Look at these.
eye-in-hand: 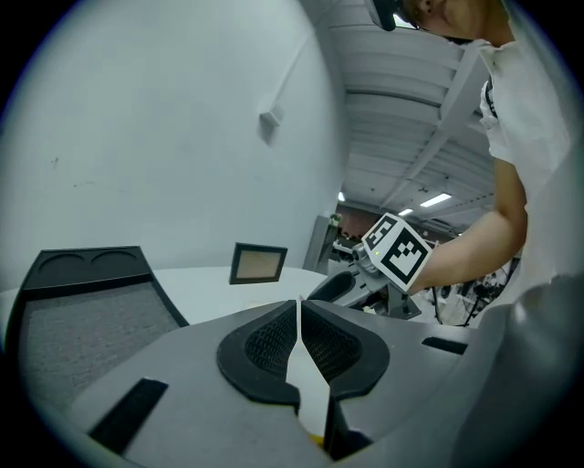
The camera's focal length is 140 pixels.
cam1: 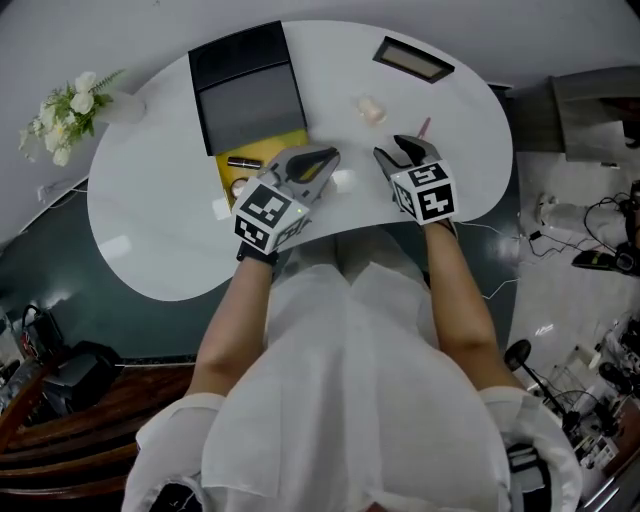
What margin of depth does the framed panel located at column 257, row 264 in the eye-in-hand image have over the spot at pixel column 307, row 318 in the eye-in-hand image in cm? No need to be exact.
27
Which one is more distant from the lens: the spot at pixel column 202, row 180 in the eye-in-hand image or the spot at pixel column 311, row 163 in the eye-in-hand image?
spot at pixel column 311, row 163 in the eye-in-hand image
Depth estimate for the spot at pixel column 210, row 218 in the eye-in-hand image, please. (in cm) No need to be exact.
39
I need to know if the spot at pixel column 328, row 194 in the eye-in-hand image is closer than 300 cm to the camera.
yes
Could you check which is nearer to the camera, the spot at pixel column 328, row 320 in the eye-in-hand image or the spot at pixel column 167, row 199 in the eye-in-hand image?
spot at pixel column 328, row 320 in the eye-in-hand image
